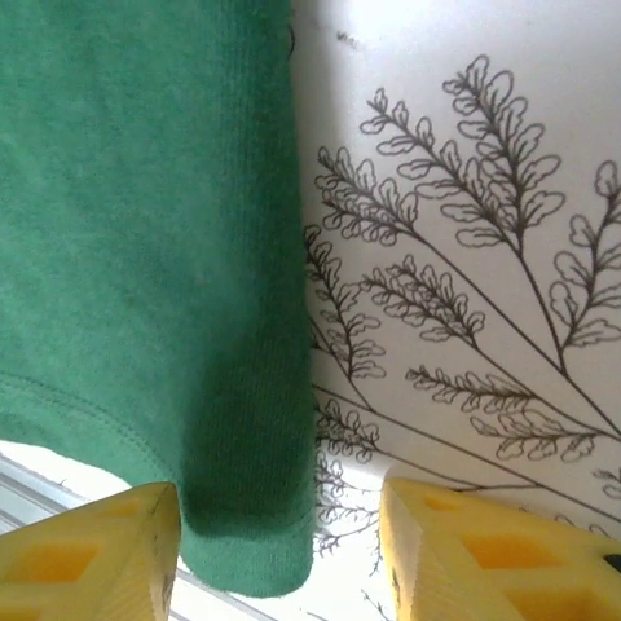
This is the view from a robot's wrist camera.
- Say the move that gets the fingers lined up with the green cloth near <82, 277>.
- Adjust 3.8 cm to the left and 3.6 cm up.
- How much more must the gripper move forward for its fingers to be level with the green cloth near <82, 277>?
- 2.2 cm or so.
